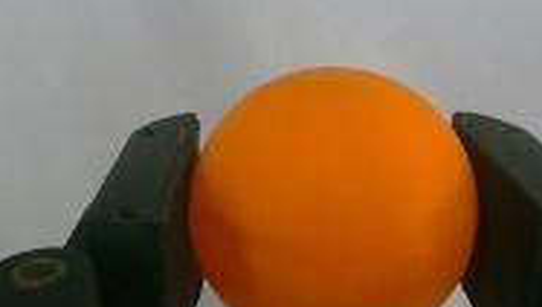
1. Find the distance between the spot at [163, 183] and the camera.
I'd say 87 millimeters.
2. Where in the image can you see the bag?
I can't spot any bag.
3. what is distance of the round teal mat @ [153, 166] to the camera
The camera can't see the round teal mat from here.
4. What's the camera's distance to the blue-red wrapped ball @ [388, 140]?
This photo doesn't show any blue-red wrapped ball.
5. Do you see an orange ball anywhere?
Yes.
6. Give me the range from the camera to the spot at [218, 146].
Somewhere near 97 millimeters.
